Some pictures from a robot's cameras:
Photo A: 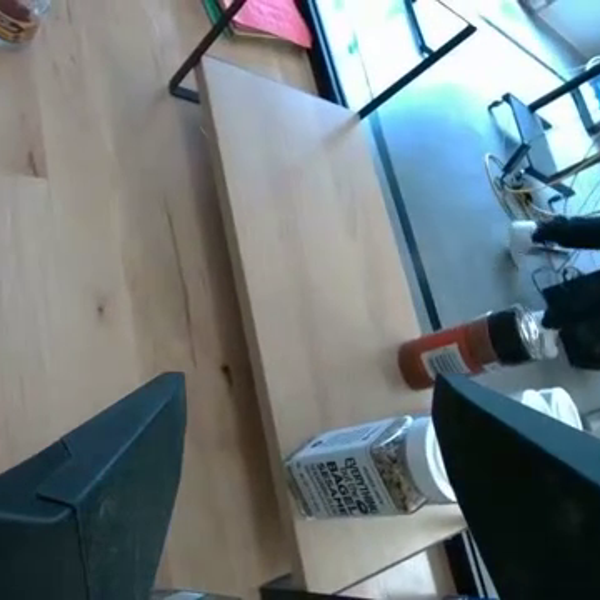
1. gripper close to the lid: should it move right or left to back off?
Left.
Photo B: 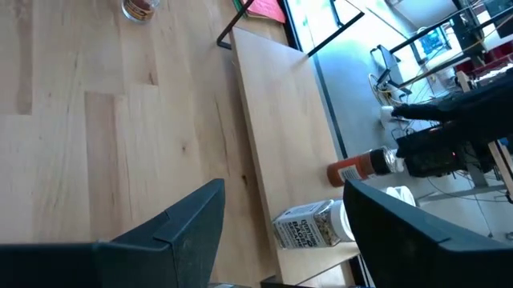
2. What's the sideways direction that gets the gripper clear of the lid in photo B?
Left.
